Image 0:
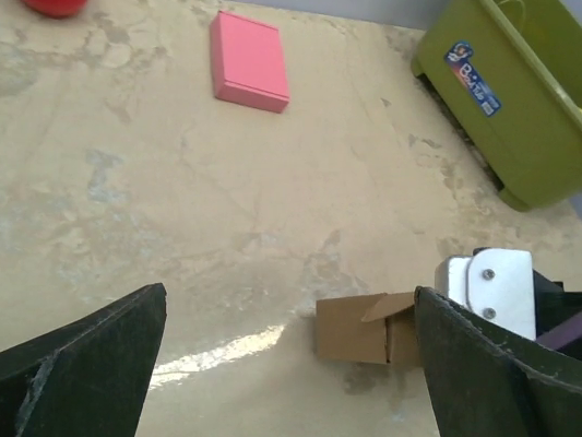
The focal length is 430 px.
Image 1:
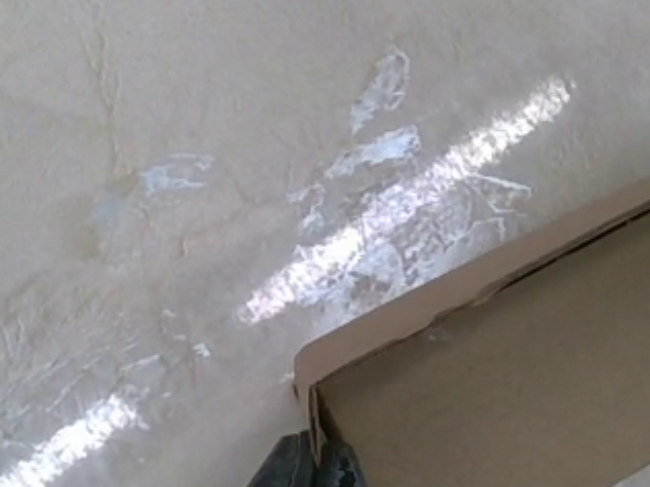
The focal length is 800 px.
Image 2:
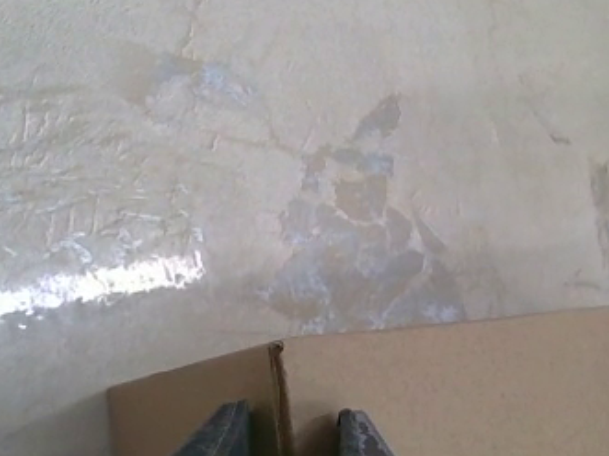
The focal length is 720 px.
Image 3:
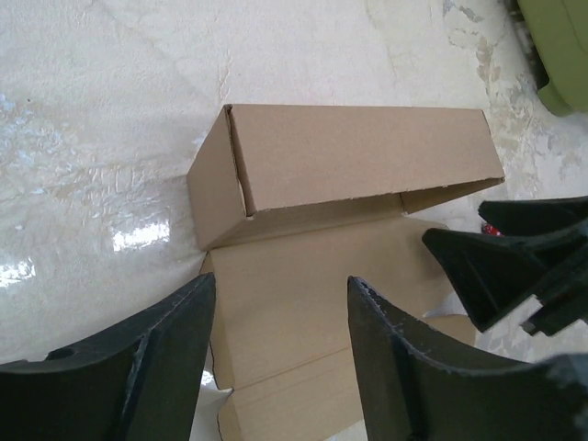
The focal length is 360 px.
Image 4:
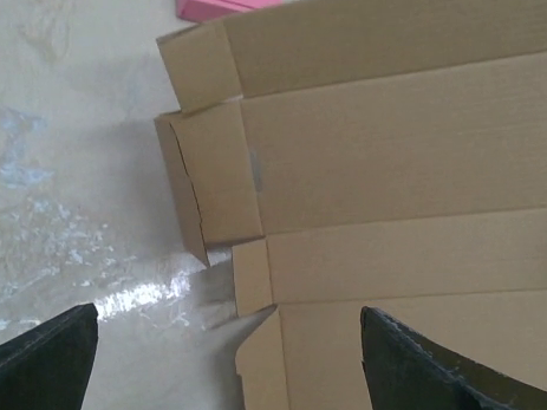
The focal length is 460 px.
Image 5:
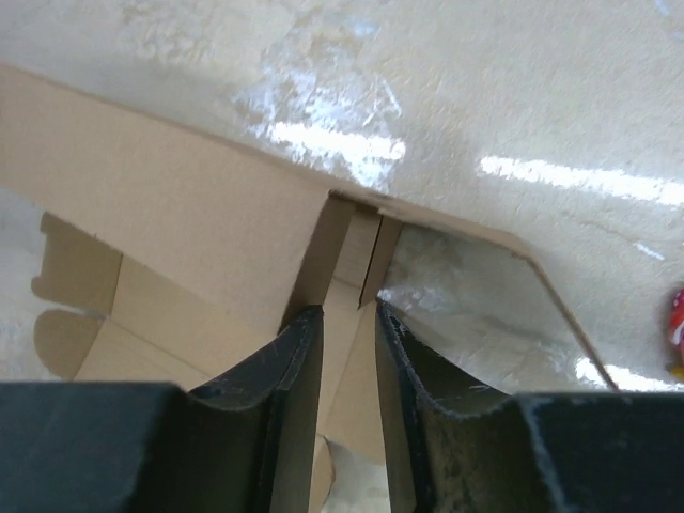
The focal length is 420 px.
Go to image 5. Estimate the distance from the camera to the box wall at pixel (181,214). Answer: Roughly 146 mm.
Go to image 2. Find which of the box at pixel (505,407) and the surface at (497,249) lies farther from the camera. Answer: That would be the surface at (497,249).
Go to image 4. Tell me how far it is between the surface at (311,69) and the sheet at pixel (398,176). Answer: I'd say 80 mm.
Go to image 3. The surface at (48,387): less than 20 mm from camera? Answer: no
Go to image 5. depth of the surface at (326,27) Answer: The camera is 217 mm from the surface at (326,27).
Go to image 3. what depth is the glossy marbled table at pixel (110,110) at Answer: Estimated at 215 mm.
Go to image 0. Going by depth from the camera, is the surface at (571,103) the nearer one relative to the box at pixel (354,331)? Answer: no
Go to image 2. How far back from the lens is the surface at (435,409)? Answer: The depth is 163 mm.
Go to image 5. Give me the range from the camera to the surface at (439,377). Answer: Roughly 82 mm from the viewpoint.
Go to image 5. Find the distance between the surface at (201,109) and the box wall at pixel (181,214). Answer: About 130 mm, straight-line.
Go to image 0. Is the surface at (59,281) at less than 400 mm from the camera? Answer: yes
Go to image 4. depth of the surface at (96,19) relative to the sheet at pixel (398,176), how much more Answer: It's 71 mm farther away.
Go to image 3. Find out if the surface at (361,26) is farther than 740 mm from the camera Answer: no
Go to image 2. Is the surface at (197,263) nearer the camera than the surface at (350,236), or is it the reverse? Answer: The surface at (197,263) is the nearer one.
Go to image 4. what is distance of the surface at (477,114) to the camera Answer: Approximately 262 mm.
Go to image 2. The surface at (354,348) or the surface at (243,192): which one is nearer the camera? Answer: Should be the surface at (354,348).
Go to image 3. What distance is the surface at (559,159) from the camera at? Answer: It's roughly 457 mm from the lens.
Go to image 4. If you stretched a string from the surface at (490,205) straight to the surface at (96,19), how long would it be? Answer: Looks like 305 mm.
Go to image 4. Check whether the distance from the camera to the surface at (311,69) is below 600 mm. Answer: yes
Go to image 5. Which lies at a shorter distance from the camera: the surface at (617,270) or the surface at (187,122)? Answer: Should be the surface at (617,270).
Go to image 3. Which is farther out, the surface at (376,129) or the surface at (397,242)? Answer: The surface at (397,242), it's more distant.
